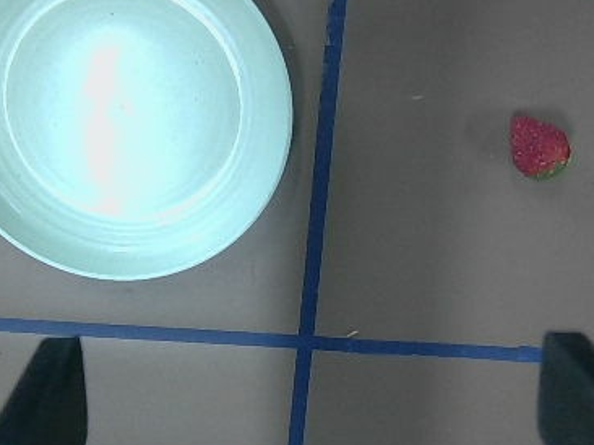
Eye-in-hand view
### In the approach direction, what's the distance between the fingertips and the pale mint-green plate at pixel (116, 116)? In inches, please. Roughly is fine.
11

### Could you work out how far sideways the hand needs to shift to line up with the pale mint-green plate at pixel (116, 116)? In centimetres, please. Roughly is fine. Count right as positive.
-10

